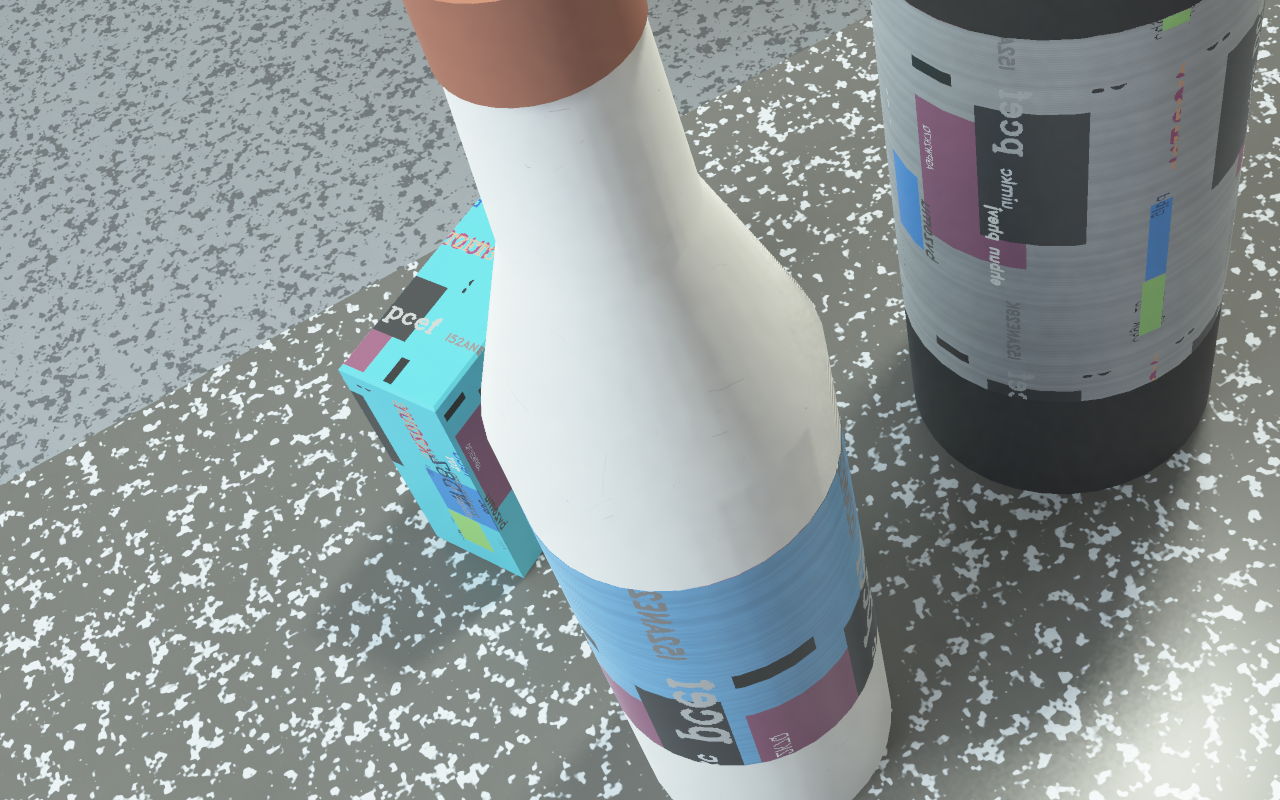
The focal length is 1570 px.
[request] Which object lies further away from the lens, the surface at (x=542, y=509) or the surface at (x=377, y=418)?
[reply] the surface at (x=377, y=418)
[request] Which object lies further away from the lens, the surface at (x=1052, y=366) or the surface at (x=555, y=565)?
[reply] the surface at (x=1052, y=366)
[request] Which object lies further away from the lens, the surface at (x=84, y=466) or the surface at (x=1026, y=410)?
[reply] the surface at (x=84, y=466)
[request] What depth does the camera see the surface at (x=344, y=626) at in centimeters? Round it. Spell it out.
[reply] forty-one centimetres
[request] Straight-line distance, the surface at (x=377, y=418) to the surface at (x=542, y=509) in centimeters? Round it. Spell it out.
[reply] thirteen centimetres
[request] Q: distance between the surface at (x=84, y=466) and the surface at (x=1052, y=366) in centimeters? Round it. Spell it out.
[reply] twenty-eight centimetres
